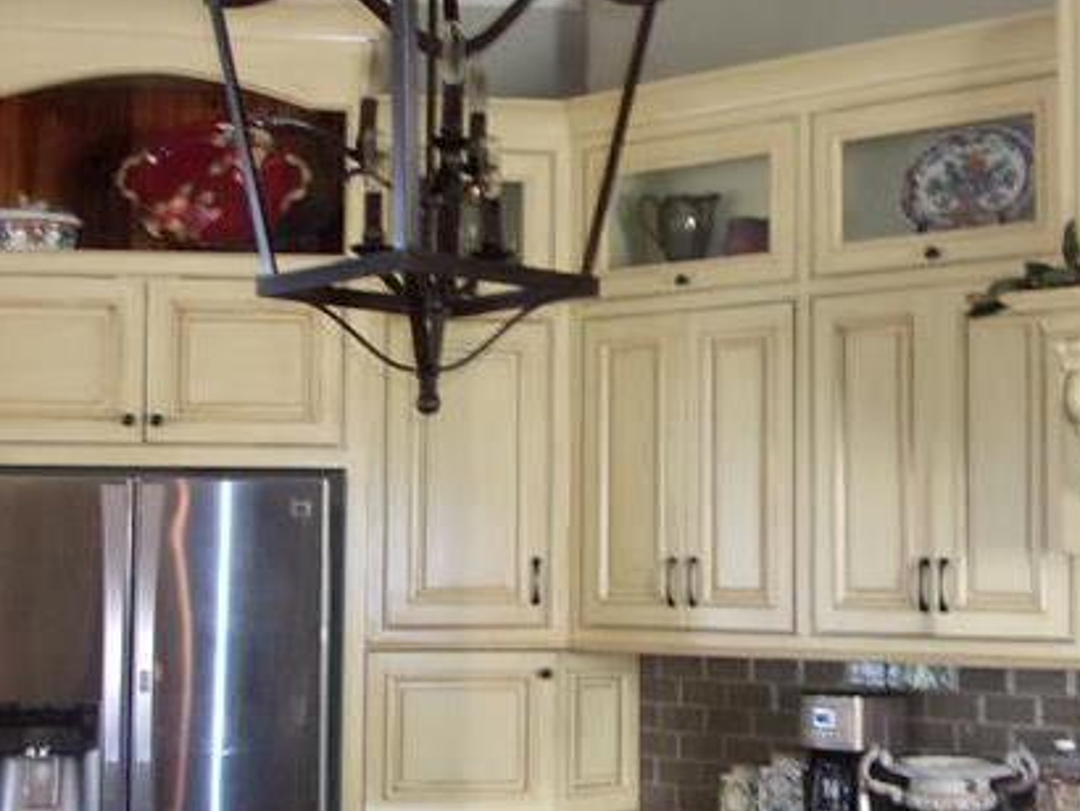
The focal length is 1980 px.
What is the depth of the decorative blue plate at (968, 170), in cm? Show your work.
Endpoints: (902, 177), (1035, 177)
Real size ≈ 25.3 cm
Size in pixels = 1035 − 902 = 133 px
Distance from the camera = focal length × real size / size in pixels = 1980 × 25.3 / 133 = 376.6 cm
